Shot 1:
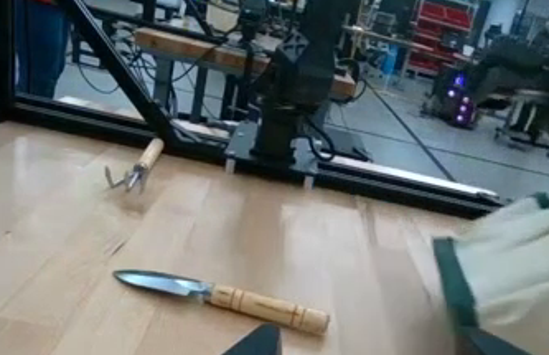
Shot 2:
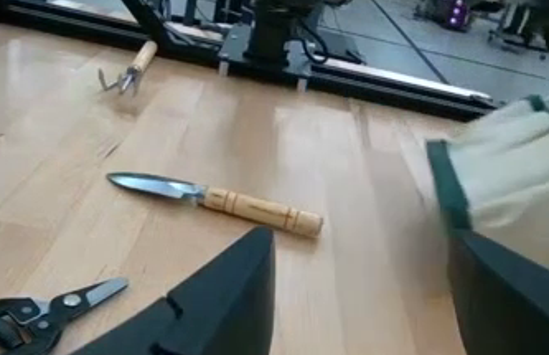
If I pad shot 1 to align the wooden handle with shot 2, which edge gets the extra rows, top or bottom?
bottom
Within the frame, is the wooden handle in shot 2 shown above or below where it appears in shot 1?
above
